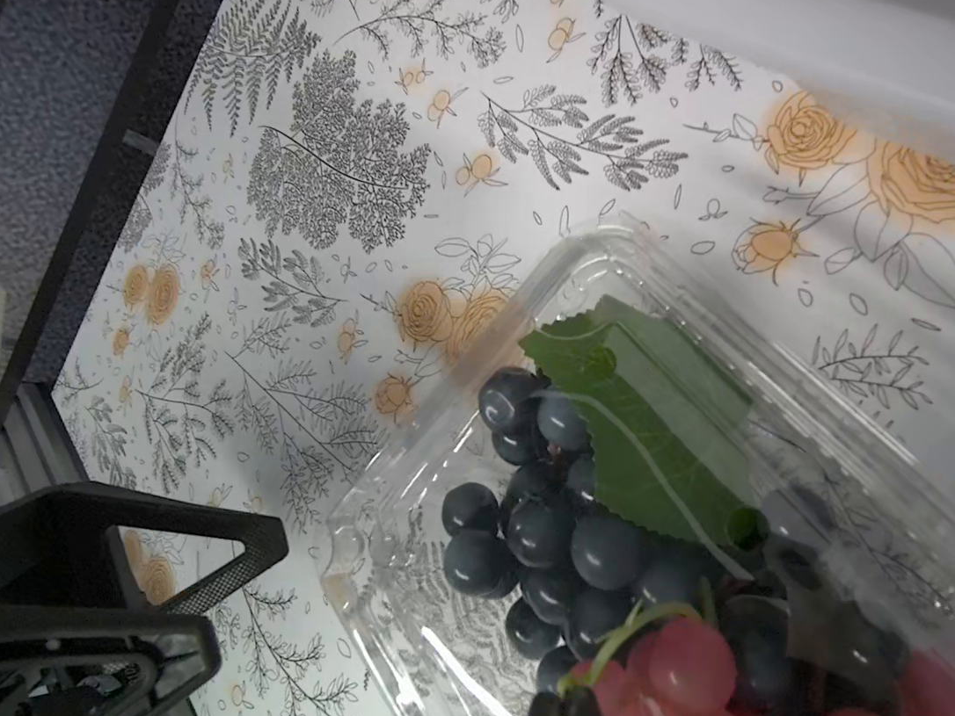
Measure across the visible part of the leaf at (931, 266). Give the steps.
Physical size: about 2.0 cm
Edge pixels: (926, 234), (937, 304)
Apparent size = sqrt((937 - 926)^2 + (304 - 234)^2) = 71 px
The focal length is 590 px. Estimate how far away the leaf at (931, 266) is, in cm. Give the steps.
Distance = focal length * physical size / apparent size = 590 * 2.0 / 71 = 16.6 cm
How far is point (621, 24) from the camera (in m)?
0.24
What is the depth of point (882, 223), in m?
0.18
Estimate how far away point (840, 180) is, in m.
0.19
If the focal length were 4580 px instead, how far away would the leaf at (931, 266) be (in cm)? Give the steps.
Distance = focal length * physical size / apparent size = 4580 * 2.0 / 71 = 129.0 cm
